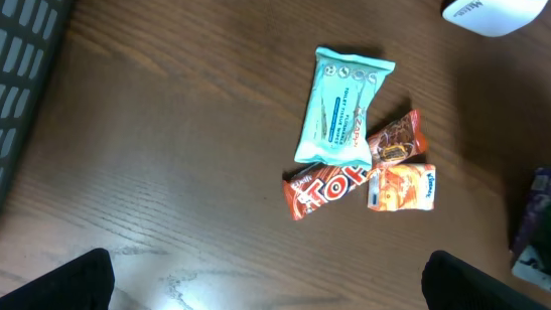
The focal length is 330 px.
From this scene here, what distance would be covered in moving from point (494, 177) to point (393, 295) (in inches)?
8.04

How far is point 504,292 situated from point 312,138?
29.2 centimetres

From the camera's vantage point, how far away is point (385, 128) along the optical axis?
0.377 meters

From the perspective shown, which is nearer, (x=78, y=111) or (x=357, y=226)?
(x=78, y=111)

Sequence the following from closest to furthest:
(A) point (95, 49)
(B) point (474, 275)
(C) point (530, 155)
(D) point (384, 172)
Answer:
(B) point (474, 275) < (A) point (95, 49) < (D) point (384, 172) < (C) point (530, 155)

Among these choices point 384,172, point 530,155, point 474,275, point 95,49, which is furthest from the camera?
point 530,155

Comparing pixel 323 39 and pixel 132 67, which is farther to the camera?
pixel 323 39

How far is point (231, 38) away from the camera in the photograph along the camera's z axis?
0.356 m

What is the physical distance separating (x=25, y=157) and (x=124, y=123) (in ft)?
0.337

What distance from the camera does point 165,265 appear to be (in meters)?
0.359

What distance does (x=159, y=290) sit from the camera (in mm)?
360

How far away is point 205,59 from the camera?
352 mm

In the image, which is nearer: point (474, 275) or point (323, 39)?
point (474, 275)

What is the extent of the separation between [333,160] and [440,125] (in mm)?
161

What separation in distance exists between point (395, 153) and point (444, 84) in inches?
4.98

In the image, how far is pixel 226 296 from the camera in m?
0.375

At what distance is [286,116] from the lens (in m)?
0.375

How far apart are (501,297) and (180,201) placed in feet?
1.071

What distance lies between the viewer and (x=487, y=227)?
1.445 feet

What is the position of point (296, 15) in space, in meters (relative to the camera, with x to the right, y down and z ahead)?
(0.024, -0.158, 0.369)

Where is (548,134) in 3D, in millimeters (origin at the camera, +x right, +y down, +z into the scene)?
(370, -28, 450)

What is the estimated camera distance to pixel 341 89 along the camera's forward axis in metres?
0.349

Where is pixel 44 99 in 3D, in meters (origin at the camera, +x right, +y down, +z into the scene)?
(-0.234, -0.057, 0.322)
